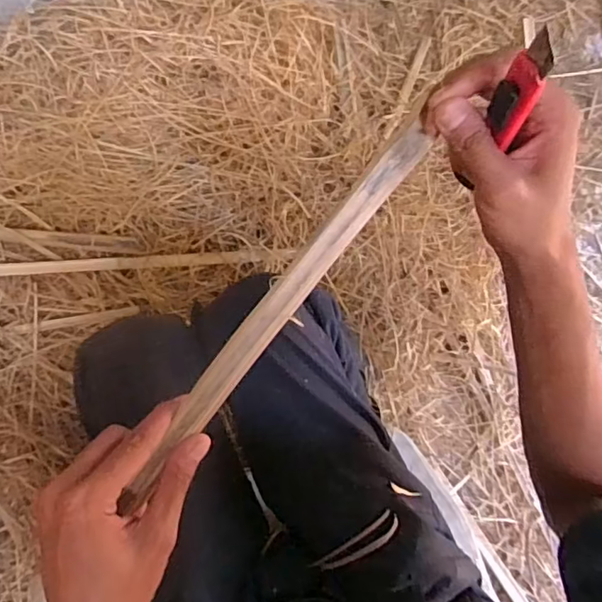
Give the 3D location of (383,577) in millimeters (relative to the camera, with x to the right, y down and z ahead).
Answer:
(76, 260, 533)

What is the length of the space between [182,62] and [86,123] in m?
0.185

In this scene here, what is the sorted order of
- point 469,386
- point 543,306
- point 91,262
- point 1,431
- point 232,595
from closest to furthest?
point 543,306
point 232,595
point 1,431
point 91,262
point 469,386

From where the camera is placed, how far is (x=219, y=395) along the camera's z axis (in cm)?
36.1

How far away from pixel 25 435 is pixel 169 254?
354mm

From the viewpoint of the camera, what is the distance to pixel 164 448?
35.6 cm

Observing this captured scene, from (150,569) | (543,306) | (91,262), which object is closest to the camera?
(150,569)

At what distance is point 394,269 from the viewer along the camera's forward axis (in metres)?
0.955

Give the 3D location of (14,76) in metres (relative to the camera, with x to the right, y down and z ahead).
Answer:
(-0.451, -0.354, 0.817)

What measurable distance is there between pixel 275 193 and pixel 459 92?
646 mm

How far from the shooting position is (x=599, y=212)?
1.090m

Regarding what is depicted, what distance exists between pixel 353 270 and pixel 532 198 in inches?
24.21

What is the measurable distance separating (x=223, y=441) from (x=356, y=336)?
1.375 feet

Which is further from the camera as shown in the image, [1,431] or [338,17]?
[338,17]

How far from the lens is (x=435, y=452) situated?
0.950 meters

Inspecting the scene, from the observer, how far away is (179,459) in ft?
1.155

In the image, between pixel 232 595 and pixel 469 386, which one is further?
pixel 469 386

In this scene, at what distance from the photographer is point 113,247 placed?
0.867 metres

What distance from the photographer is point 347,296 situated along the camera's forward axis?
3.122ft

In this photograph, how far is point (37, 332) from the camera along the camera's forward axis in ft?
2.841

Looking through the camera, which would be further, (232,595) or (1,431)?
(1,431)

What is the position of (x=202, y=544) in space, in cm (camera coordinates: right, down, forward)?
(-9.5, 23.2, 52.7)

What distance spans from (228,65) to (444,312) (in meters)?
0.557
